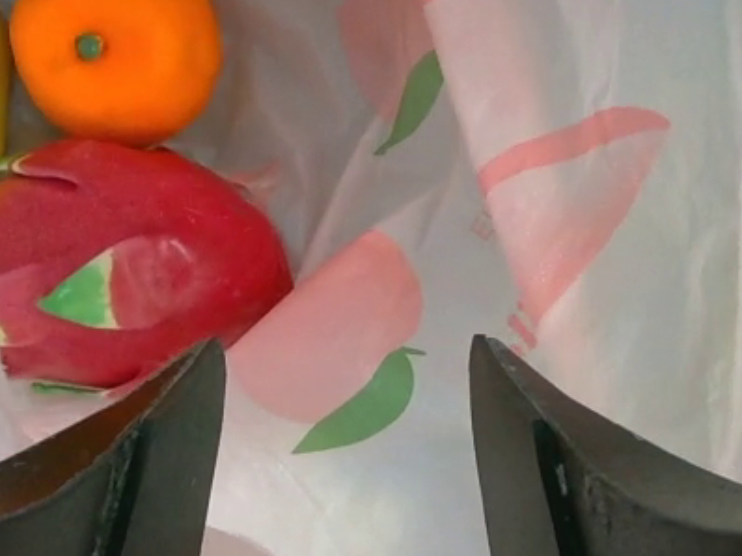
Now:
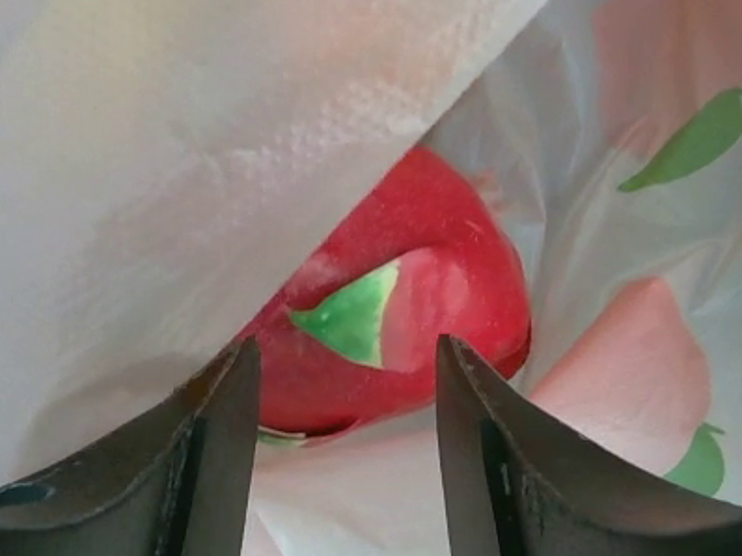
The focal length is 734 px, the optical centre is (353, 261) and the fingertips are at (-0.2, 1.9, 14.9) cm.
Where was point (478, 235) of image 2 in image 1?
[195, 217]
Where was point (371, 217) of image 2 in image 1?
[100, 220]
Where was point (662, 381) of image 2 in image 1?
[360, 316]
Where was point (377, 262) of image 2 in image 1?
[95, 254]
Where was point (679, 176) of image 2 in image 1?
[404, 137]
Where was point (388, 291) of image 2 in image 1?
[108, 273]
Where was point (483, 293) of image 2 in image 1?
[207, 259]
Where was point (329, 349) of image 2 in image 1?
[70, 321]
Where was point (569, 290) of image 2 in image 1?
[328, 240]
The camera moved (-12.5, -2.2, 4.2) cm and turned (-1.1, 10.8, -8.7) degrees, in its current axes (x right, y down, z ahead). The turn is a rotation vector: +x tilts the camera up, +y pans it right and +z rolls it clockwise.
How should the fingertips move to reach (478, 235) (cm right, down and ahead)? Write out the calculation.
In image 1: (195, 217)
Lens distortion: small
Without the rotation = (195, 217) rotated by (1.1, -10.8, 8.7) degrees = (53, 164)
Shift in x = 53 - 478 = -425 px
Pixels from centre = 53 - 353 = -300 px
Depth = (focal length · move right - pixels from centre · move ahead) / shift = (734 · (-12.5) - (-300) · 4.2) / (-425) = (-9175 - (-1260)) / (-425) = -7915 / (-425) = 18.6 cm
Right of the camera = (x - centre x) · depth / focal length = (478 - 353) · 18.6 / 734 = 3.2 cm
Down from the camera = (y - centre y) · depth / focal length = (235 - 261) · 18.6 / 734 = -0.7 cm
From the fingertips = (right, down, depth) - fingertips = (3.2, -0.7, 18.6) - (-0.2, 1.9, 14.9) = (3.4, -2.6, 3.7) cm
Between the fingers? no
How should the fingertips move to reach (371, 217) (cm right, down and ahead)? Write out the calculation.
In image 1: (100, 220)
Lens distortion: small
Without the rotation = (100, 220) rotated by (1.1, -10.8, 8.7) degrees = (-56, 149)
Shift in x = -56 - 371 = -427 px
Pixels from centre = -56 - 353 = -409 px
Depth = (focal length · move right - pixels from centre · move ahead) / shift = (734 · (-12.5) - (-409) · 4.2) / (-427) = (-9175 - (-1717.8)) / (-427) = -7457.2 / (-427) = 17.5 cm
Right of the camera = (x - centre x) · depth / focal length = (371 - 353) · 17.5 / 734 = 0.4 cm
Down from the camera = (y - centre y) · depth / focal length = (217 - 261) · 17.5 / 734 = -1.0 cm
From the fingertips = (right, down, depth) - fingertips = (0.4, -1.0, 17.5) - (-0.2, 1.9, 14.9) = (0.6, -2.9, 2.6) cm
Between the fingers? no
